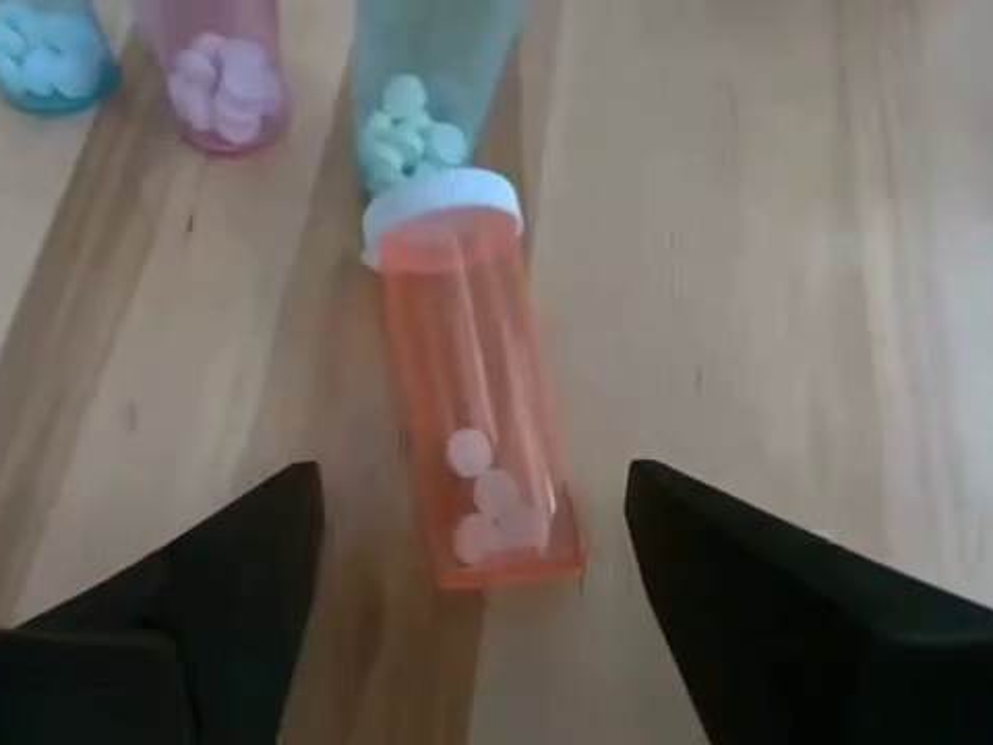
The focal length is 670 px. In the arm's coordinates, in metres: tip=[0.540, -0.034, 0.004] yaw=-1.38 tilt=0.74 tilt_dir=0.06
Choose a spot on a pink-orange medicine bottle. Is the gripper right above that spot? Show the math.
Pink-orange medicine bottle: pixel (483, 414)
Going straight down, the gripper lands at: (482, 490)
Error right in the picture ≈ -0.001 m
Error up in the picture ≈ 0.012 m
Picture right, in the arm's axes = (cos(yaw), sin(yaw)) = (cos(-1.38), sin(-1.38)) = (0.190, -0.982)
Picture up, in the arm's axes = (-sin(yaw), cos(yaw)) = (0.982, 0.190)
Move = error right × picture right + error up × picture up = -0.001 × (0.190, -0.982) + 0.012 × (0.982, 0.190) = (0.012, 0.003) m
Goal = tip + move = (0.540, -0.034) + (0.012, 0.003) = (0.552, -0.031) m
Length of the move = √(0.012² + 0.003²) = 0.012 m
Lined up (within 0.02 m)? 0.012 < 0.02, so yes
